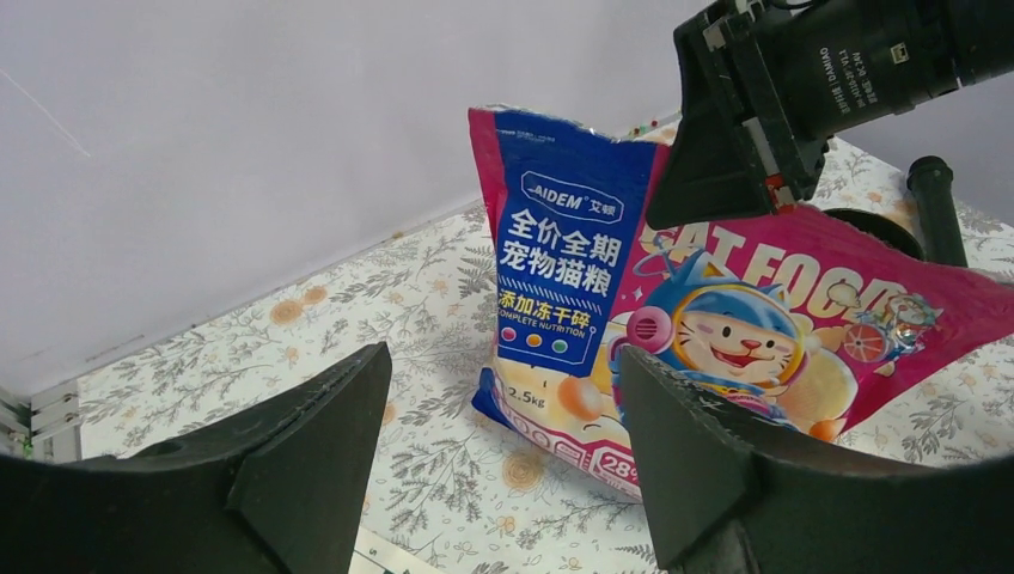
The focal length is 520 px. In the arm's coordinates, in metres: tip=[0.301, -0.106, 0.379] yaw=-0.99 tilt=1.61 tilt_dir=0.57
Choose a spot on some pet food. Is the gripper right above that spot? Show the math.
Pet food: pixel (800, 317)
Where the gripper would land: below the image
Offset right in the image ≈ 0.169 m
Offset up in the image ≈ 0.107 m
Image right, in the arm's axes = (cos(yaw), sin(yaw)) = (cos(-0.99), sin(-0.99)) = (0.549, -0.836)
Image up, in the arm's axes = (-sin(yaw), cos(yaw)) = (0.836, 0.549)
Move = offset right × image right + offset up × image up = 0.169 × (0.549, -0.836) + 0.107 × (0.836, 0.549) = (0.182, -0.083) m
Goal = tip + move = (0.301, -0.106) + (0.182, -0.083) = (0.483, -0.189) m
Length of the move = √(0.182² + (-0.083)²) = 0.200 m
Lined up (within 0.02 m)? 0.200 ≥ 0.02, so no
